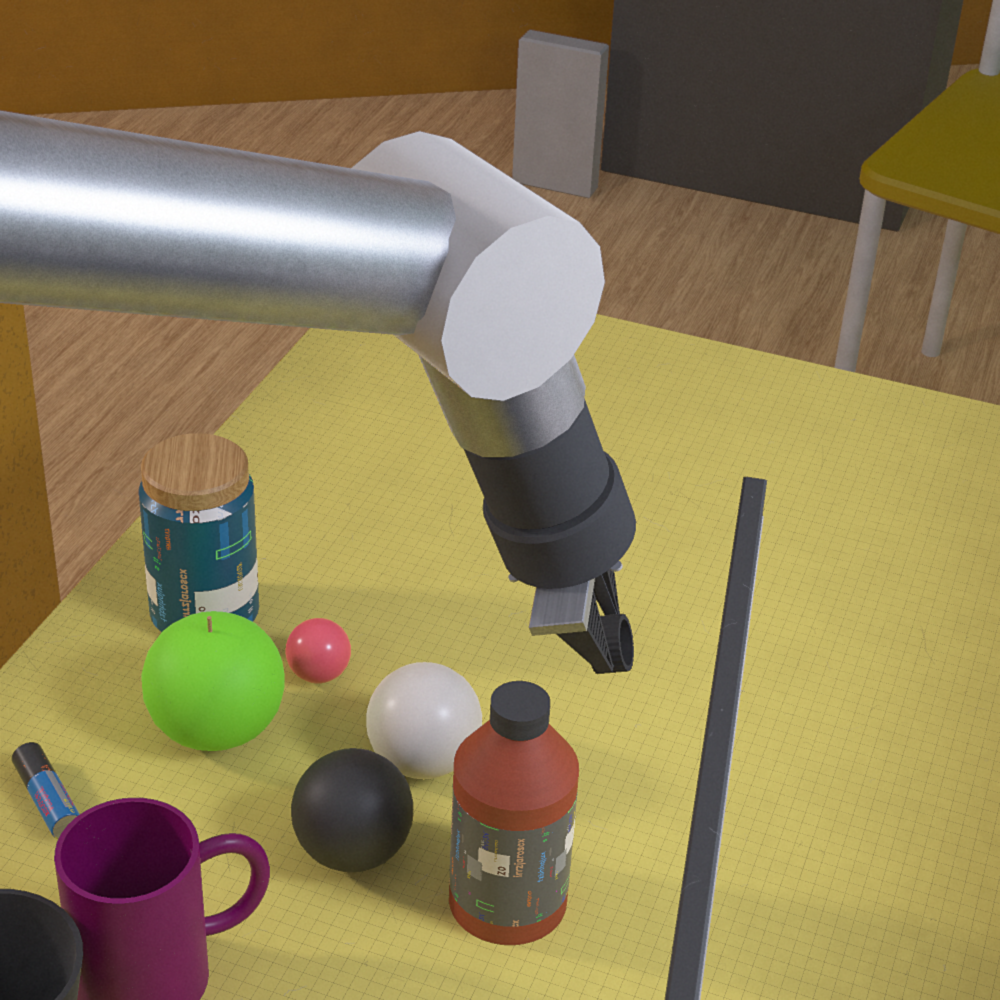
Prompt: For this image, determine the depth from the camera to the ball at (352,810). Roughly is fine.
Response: Looking through the camera, the ball at (352,810) is about 99 centimetres away.

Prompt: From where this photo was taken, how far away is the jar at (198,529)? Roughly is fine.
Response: The z-distance from the camera to the jar at (198,529) is 112 centimetres.

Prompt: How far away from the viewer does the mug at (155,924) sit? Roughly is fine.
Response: The picture puts the mug at (155,924) at a depth of 90 centimetres.

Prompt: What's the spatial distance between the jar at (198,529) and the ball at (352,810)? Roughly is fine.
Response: From the jar at (198,529) to the ball at (352,810) it is 22 centimetres.

